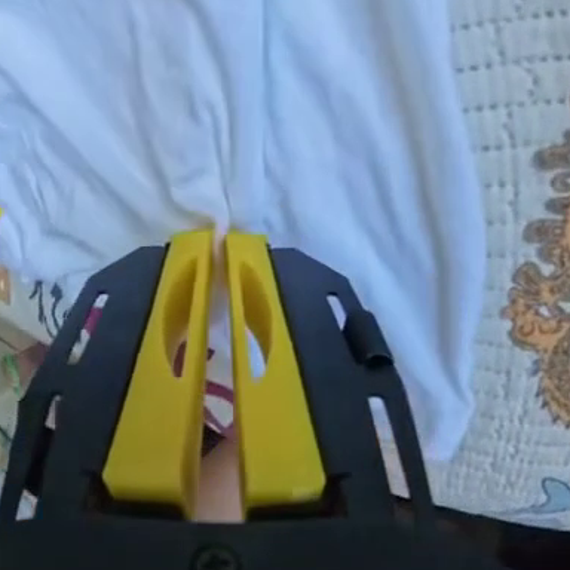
Give me the direct distance from the surface at column 539, row 290 to the surface at column 0, row 297. Answer: approx. 487mm
Judge whether the surface at column 416, row 213 lies more than 57mm away from the camera. (yes/no) Answer: yes
please estimate depth for the surface at column 539, row 290 Answer: approx. 124mm
